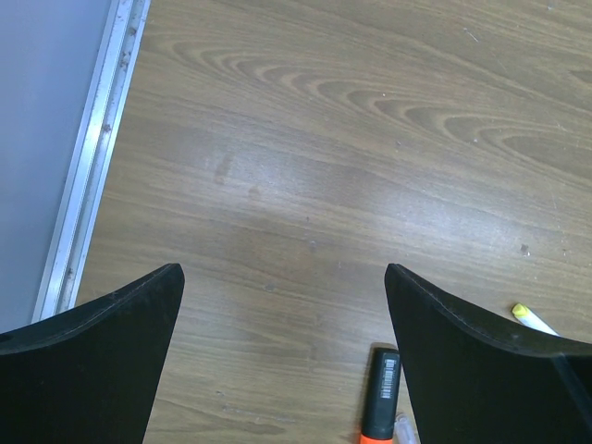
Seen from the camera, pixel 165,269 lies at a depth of 5 inches.
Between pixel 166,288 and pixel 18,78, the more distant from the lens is pixel 18,78.
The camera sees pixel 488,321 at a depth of 3 inches.
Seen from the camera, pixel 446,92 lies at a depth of 12 inches.
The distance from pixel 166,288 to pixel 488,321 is 4 inches.
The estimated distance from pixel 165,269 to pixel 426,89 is 11 inches.
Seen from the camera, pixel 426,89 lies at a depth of 12 inches.
